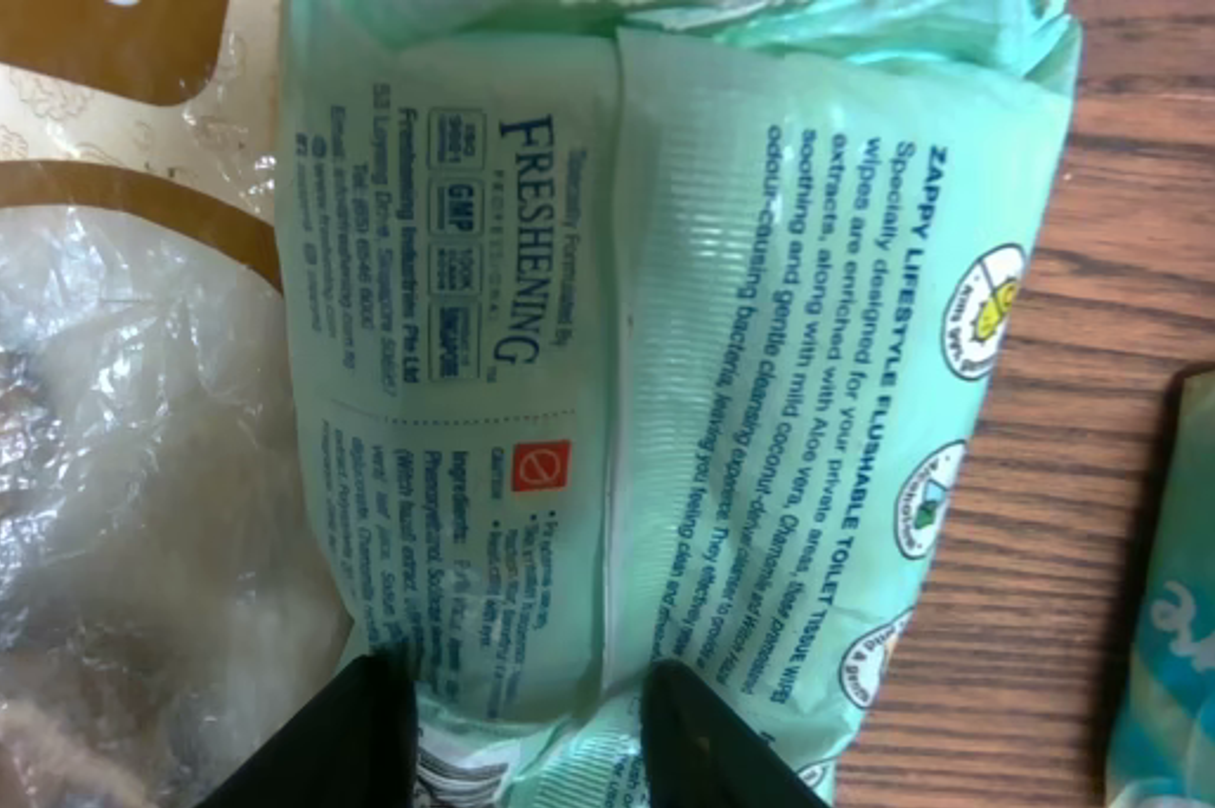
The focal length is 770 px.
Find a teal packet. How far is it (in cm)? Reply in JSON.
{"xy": [658, 216], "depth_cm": 7.1}
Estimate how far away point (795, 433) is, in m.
0.08
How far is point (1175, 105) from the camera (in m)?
0.09
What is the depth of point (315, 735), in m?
0.07
